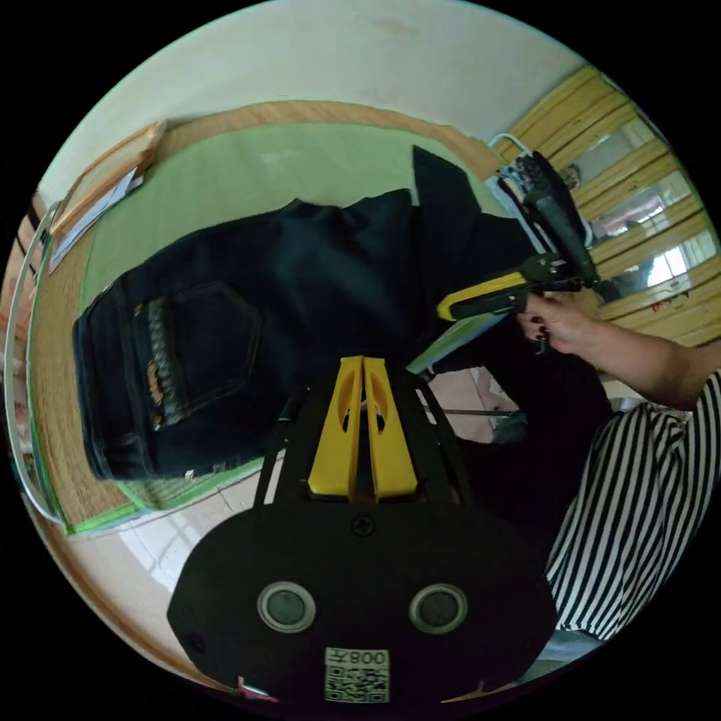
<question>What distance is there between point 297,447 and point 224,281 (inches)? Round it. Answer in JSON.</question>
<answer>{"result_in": 11}</answer>
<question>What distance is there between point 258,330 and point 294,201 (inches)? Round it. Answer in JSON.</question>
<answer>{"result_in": 10}</answer>
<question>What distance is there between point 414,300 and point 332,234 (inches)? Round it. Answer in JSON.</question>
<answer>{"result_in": 6}</answer>
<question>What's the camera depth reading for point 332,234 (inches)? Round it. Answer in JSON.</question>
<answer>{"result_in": 11}</answer>
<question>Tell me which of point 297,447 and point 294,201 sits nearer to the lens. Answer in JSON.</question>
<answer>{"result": "point 297,447"}</answer>
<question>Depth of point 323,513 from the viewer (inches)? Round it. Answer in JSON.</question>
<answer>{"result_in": 2}</answer>
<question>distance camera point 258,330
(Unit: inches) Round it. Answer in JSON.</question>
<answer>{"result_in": 10}</answer>
